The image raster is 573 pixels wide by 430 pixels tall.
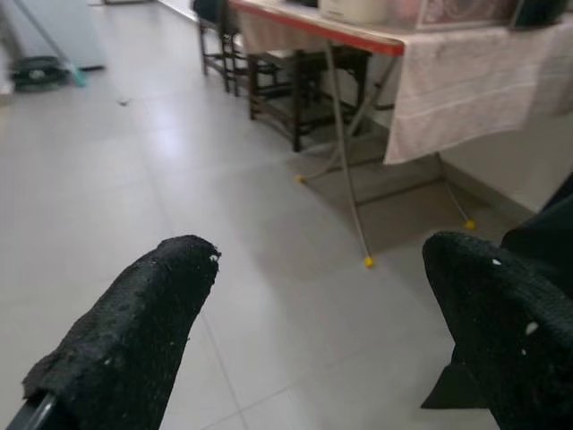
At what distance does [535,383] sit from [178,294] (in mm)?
69

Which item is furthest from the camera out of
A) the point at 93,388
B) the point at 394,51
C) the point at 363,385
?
the point at 363,385

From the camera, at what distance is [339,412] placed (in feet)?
2.57

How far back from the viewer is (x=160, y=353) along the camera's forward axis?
7.0 cm

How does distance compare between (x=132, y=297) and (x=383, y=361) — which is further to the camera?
(x=383, y=361)

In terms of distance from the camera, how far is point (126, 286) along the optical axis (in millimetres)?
73

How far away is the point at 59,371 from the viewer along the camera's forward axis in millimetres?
63

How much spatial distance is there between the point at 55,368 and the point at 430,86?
733 millimetres

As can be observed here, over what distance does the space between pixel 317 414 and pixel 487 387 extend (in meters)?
0.80

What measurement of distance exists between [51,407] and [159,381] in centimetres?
1.7

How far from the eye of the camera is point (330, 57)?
1.00 metres

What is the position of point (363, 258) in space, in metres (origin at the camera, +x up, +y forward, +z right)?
(-0.126, 1.146, 0.235)

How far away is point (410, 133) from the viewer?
2.343ft

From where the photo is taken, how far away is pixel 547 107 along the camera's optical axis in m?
0.87

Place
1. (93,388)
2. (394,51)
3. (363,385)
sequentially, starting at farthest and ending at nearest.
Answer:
(363,385) → (394,51) → (93,388)

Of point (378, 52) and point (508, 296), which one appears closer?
point (508, 296)

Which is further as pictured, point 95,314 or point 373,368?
point 373,368

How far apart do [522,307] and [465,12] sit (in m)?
0.77

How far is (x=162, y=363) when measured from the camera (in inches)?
2.77

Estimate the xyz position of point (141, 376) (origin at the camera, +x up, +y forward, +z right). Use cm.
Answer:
(-2.8, 6.5, -2.6)

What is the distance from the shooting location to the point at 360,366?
86.3 centimetres

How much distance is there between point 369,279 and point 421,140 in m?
0.48

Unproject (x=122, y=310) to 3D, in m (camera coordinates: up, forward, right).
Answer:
(-0.017, 0.067, -0.030)
